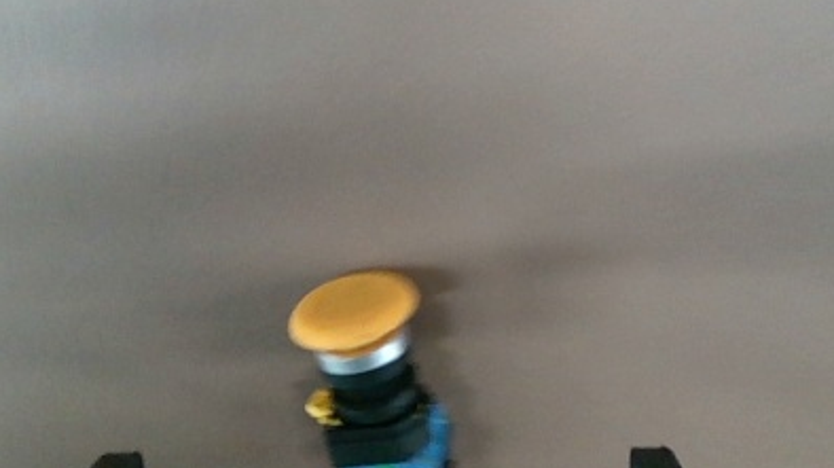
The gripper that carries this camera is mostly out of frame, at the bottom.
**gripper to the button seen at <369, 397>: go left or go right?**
left

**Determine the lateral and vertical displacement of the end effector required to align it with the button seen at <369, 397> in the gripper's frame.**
left 1.1cm; down 2.0cm

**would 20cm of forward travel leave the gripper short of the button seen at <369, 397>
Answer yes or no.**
no

